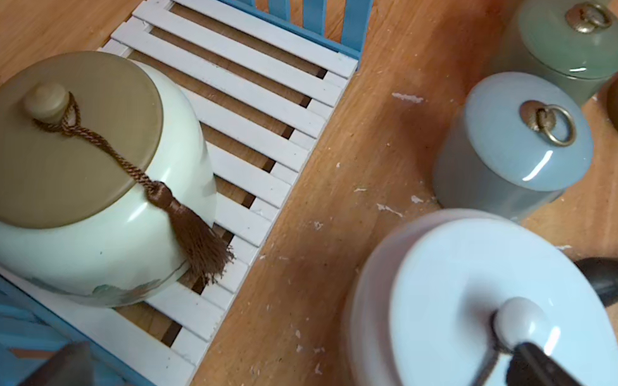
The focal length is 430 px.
Operator: For this photo, is the spot at (292, 178) or the spot at (475, 279) closer to the camera? Format: JSON
Robot: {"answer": "spot at (475, 279)"}
Operator: please estimate depth for the spot at (302, 63)
Use centimetres. Format: JSON
Robot: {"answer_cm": 37.7}
Operator: hey which is further back, the spot at (565, 171) or the spot at (137, 186)
Format: JSON
Robot: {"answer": "spot at (565, 171)"}
Operator: How far back from the lens is the spot at (453, 304) in centimetres? Format: JSON
Robot: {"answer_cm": 19.6}
Operator: From the camera, how far is the spot at (41, 225) in centimetres? Format: JSON
Robot: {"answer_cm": 19.3}
Operator: How far is the spot at (292, 178) to the spot at (475, 279) in centimetres? Format: JSON
Robot: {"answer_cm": 16.1}
